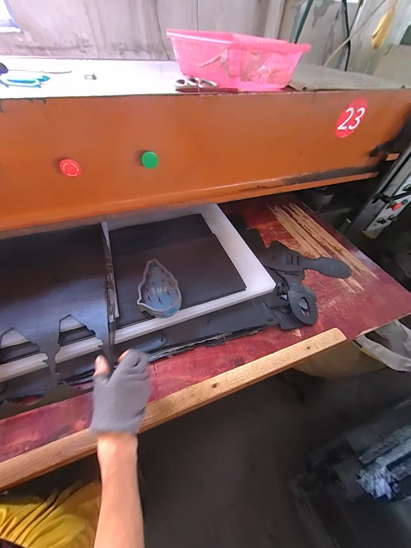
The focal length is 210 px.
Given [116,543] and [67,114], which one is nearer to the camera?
[116,543]

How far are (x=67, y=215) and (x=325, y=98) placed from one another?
742mm

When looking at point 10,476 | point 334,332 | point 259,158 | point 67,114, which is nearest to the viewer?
point 10,476

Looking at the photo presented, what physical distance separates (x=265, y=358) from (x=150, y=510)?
48.61 inches

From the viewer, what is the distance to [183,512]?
101.1 centimetres

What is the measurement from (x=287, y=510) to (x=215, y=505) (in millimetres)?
331

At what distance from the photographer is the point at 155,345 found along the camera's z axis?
1.536 ft

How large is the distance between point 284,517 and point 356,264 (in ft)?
3.563

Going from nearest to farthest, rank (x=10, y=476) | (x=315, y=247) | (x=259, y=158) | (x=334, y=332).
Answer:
(x=10, y=476) < (x=334, y=332) < (x=259, y=158) < (x=315, y=247)

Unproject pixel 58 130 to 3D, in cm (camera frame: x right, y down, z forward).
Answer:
(-29.2, -28.6, 41.6)

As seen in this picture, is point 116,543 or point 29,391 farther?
point 29,391

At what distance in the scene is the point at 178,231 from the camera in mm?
682

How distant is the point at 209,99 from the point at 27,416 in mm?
754

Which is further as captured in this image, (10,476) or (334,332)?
(334,332)

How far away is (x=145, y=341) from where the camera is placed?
1.574 feet

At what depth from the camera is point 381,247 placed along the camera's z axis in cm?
195.4

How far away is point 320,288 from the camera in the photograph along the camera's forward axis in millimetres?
602

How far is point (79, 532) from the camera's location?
333 millimetres

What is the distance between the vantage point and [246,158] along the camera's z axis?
2.003ft

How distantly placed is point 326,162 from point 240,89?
429 mm

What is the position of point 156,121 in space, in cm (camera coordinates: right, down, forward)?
(-11.0, -33.8, 46.4)

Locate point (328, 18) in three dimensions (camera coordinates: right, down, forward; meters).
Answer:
(0.990, -2.053, 1.679)

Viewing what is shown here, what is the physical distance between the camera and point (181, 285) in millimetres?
530
